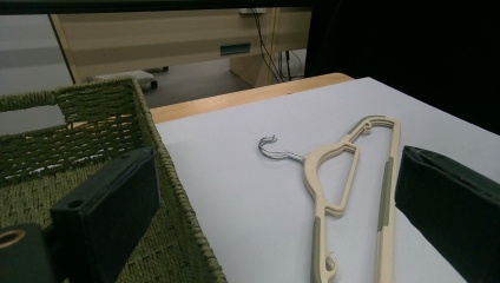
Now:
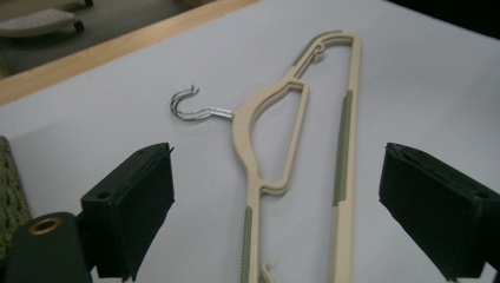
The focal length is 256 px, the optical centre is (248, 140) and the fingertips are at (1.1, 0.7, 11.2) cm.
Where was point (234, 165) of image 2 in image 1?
[304, 192]
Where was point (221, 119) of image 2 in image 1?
[294, 161]
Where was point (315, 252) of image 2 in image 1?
[365, 258]
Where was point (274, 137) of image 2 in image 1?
[333, 178]
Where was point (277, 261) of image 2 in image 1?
[337, 258]
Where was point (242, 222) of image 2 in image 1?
[311, 228]
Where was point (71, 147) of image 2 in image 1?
[189, 160]
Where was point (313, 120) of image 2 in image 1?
[362, 173]
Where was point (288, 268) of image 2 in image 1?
[345, 264]
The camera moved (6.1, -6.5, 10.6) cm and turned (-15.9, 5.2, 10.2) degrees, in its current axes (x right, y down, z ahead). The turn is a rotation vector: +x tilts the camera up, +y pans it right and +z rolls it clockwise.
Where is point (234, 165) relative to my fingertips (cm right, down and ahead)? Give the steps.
Same point in image 1: (304, 192)
Lens distortion: small
Corrected for the turn = (304, 192) rotated by (15.9, -5.2, -10.2) degrees = (281, 112)
Parallax in y = 112 - 165 = -53 px
Pixels from centre = 112 - 140 = -28 px
Depth = (focal length * move down - pixels from centre * move ahead) / parallax = (256 * (-6.5) - (-28) * 10.6) / (-53) = (-1664 - (-296.8)) / (-53) = -1367.2 / (-53) = 25.8 cm
Right of the camera = (x - centre x) * depth / focal length = (234 - 248) * 25.8 / 256 = -1.4 cm
Down from the camera = (y - centre y) * depth / focal length = (165 - 140) * 25.8 / 256 = 2.5 cm
Offset = (right, down, depth) - fingertips = (-1.4, 2.5, 25.8) - (1.1, 0.7, 11.2) = (-2.5, 1.8, 14.6) cm
Would closing now pinch that exact spot? no
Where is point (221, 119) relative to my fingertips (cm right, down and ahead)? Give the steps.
Same point in image 1: (294, 161)
Lens distortion: small
Corrected for the turn = (294, 161) rotated by (15.9, -5.2, -10.2) degrees = (268, 83)
Parallax in x = 268 - 221 = 47 px
Pixels from centre = 268 - 248 = 20 px
Depth = (focal length * move right - pixels from centre * move ahead) / parallax = (256 * 6.1 - 20 * 10.6) / 47 = (1561.6 - 212) / 47 = 1349.6 / 47 = 28.7 cm
Right of the camera = (x - centre x) * depth / focal length = (221 - 248) * 28.7 / 256 = -3.0 cm
Down from the camera = (y - centre y) * depth / focal length = (119 - 140) * 28.7 / 256 = -2.4 cm
Offset = (right, down, depth) - fingertips = (-3.0, -2.4, 28.7) - (1.1, 0.7, 11.2) = (-4.1, -3.1, 17.5) cm
Would closing now pinch that exact spot? no
